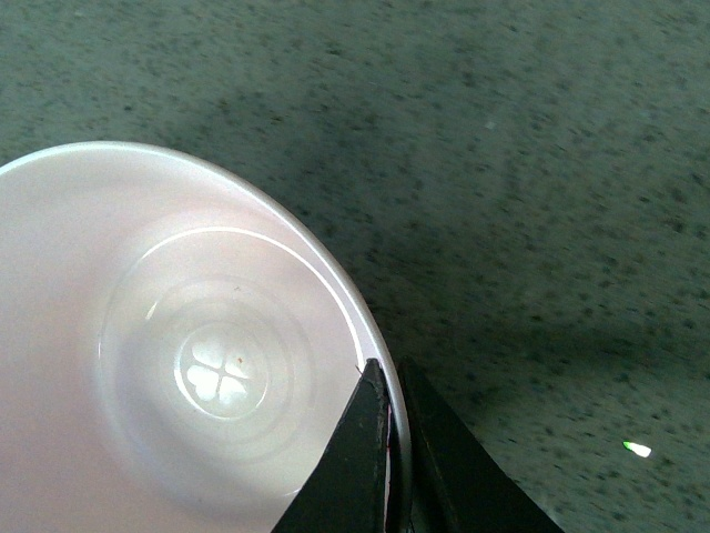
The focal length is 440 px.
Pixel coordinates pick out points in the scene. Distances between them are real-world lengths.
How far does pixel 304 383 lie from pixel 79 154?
0.265 ft

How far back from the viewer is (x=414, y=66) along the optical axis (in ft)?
0.48

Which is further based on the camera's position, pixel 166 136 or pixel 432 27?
pixel 166 136

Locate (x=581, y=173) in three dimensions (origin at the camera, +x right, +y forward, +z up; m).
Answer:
(0.067, 0.129, 0.029)

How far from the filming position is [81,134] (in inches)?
7.11

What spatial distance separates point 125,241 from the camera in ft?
0.43

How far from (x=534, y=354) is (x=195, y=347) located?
10.0cm

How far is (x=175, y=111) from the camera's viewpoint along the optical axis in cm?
17.0

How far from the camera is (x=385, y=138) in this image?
14.6 cm

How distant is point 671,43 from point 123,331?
18.8 cm

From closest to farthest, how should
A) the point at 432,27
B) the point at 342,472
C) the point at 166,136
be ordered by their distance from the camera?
the point at 342,472 → the point at 432,27 → the point at 166,136

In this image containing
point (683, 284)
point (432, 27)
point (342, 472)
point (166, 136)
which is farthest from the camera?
point (166, 136)

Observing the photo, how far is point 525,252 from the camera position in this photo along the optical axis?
12.9 centimetres

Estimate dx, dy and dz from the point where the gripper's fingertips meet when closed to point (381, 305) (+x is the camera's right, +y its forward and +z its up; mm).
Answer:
(0, 37, 12)

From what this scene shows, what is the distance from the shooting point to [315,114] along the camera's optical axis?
0.15 m

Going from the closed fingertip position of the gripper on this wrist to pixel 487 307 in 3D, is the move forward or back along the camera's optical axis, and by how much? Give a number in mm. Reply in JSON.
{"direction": "forward", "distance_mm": 30}

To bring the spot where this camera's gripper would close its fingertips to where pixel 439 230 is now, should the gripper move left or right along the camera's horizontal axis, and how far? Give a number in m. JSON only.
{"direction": "right", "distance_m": 0.018}

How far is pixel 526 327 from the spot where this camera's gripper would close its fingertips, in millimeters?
49

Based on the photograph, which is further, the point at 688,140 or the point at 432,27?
the point at 432,27

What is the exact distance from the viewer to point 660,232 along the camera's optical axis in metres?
0.12

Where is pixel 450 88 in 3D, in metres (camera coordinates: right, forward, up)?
(0.031, 0.143, 0.060)

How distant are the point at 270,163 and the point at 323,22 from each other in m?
0.06

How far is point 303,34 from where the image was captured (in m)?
0.16

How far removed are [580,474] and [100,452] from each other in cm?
14.2

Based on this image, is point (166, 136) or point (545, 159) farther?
point (166, 136)

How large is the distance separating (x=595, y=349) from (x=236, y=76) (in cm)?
15.3

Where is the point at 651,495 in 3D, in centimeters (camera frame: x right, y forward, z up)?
(7.6, 11.3, -5.8)
